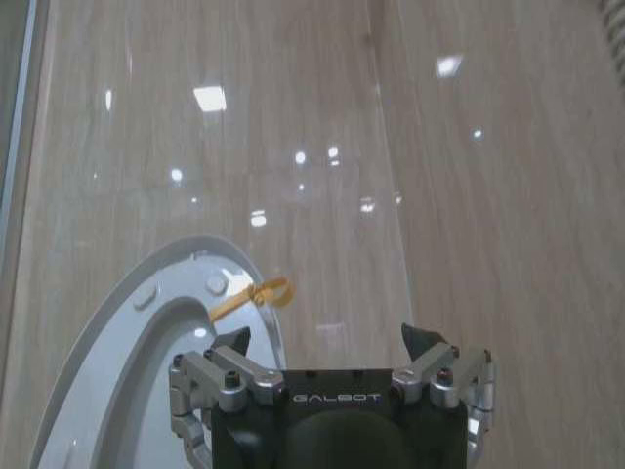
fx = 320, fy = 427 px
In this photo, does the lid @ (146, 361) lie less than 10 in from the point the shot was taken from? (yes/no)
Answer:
no
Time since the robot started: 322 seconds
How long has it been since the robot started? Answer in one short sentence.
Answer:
It has been 322 seconds since the robot started.
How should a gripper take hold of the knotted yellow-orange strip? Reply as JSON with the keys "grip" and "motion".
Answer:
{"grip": "pinch the loose looped end gently but firmly", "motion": "pull slowly without jerking"}
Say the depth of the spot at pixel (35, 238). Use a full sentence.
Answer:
From the lens, the spot at pixel (35, 238) is about 30.9 in away.
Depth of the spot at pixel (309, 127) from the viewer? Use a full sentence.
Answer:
The distance from the camera to the spot at pixel (309, 127) is 34.9 in.
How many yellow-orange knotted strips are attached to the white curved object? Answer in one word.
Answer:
One
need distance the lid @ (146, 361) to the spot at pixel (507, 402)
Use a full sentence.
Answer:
The 3D distance between the lid @ (146, 361) and the spot at pixel (507, 402) comes to 21.6 in.
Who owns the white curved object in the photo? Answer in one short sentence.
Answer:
I can't tell from the photo who owns it.
